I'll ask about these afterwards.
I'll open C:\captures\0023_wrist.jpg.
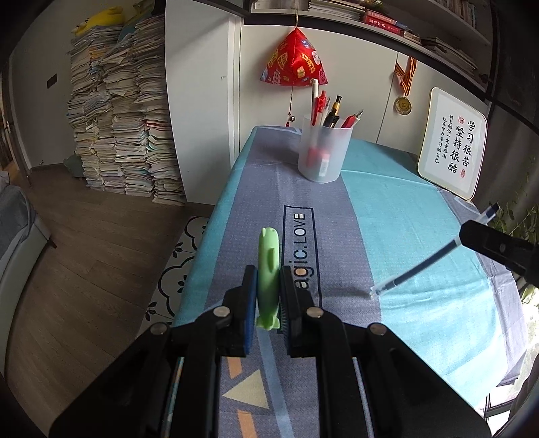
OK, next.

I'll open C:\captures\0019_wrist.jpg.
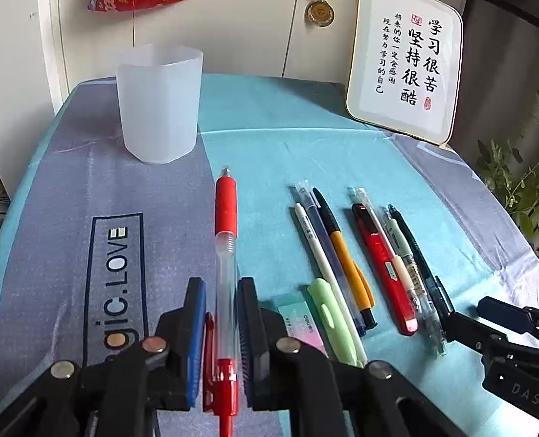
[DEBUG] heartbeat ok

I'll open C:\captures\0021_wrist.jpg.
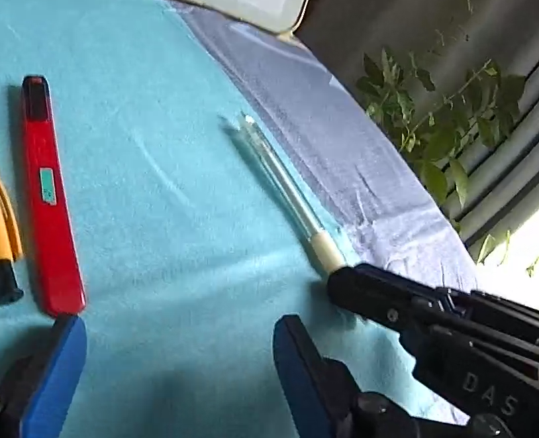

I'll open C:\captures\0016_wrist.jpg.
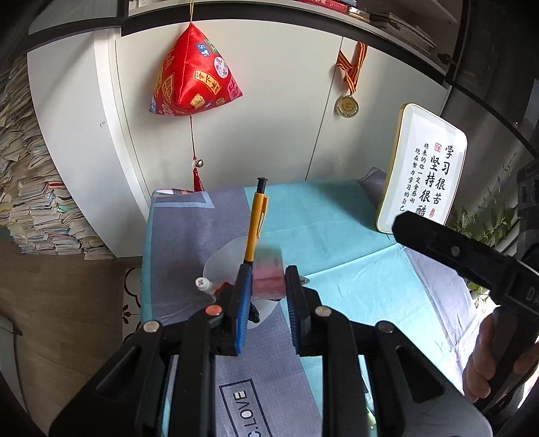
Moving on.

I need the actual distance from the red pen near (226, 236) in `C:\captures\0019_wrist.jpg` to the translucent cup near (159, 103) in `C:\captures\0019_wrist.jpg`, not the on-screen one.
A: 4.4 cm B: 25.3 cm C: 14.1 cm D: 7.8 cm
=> C
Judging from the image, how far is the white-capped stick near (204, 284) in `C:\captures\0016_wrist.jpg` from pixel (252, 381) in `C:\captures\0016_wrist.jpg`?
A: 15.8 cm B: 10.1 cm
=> A
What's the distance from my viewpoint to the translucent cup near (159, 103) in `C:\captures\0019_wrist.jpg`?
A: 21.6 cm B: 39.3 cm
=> A
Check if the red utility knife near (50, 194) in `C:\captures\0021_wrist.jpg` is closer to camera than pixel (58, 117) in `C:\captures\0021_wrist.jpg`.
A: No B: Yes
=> B
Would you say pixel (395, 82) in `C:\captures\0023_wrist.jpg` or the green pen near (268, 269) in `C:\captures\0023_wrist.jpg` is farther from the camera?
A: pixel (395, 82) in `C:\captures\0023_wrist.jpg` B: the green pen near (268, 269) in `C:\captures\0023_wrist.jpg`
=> A
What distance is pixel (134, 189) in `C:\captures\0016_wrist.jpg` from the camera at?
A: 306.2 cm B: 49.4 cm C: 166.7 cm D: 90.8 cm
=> B
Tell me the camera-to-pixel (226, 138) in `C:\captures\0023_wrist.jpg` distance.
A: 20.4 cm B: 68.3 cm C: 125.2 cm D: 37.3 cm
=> B
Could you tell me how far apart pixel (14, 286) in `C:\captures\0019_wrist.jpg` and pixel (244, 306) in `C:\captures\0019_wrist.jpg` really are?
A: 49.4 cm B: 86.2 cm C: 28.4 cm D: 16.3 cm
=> D
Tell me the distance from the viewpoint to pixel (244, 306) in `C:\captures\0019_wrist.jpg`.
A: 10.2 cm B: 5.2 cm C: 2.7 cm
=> A
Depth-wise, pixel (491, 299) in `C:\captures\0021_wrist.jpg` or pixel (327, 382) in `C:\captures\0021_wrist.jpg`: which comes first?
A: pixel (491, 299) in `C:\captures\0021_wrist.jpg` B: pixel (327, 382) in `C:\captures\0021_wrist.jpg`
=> B
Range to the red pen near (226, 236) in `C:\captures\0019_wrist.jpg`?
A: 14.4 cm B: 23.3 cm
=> A
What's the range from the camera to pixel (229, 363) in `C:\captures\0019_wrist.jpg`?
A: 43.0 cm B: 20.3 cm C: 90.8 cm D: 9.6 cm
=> D
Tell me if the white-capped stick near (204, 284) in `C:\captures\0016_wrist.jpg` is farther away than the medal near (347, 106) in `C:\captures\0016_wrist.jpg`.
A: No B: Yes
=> A
